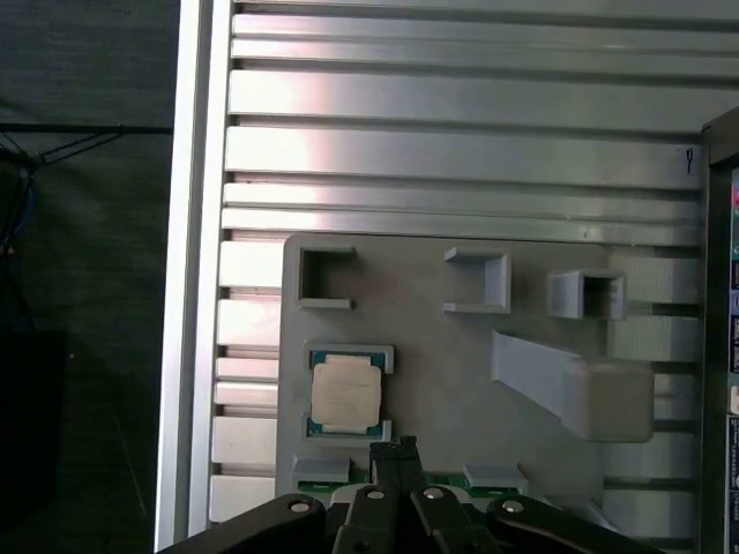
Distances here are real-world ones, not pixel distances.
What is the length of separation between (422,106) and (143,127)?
1056 millimetres

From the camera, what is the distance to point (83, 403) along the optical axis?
1.156 meters

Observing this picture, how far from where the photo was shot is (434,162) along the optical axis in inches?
12.40

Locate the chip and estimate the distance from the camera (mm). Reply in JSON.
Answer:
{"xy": [348, 390], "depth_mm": 289}

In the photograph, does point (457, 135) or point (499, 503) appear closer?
point (499, 503)

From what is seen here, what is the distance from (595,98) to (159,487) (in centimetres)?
40.2

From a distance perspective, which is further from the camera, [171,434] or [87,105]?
[87,105]

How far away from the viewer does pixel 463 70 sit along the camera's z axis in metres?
0.317

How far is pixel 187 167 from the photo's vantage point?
31.4cm

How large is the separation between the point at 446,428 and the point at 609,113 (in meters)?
0.243

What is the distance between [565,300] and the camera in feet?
0.927

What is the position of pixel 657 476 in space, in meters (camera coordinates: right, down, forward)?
(0.198, 0.133, 0.309)

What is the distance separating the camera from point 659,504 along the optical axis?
0.308 m

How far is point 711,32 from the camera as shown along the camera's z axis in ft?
1.038

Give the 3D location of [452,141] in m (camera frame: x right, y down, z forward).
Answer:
(0.058, -0.097, 0.315)

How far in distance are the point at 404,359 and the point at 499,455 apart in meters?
0.089

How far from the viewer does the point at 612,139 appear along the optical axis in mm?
316

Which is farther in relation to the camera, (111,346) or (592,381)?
(111,346)

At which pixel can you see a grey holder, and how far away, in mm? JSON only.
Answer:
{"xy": [462, 381], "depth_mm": 304}
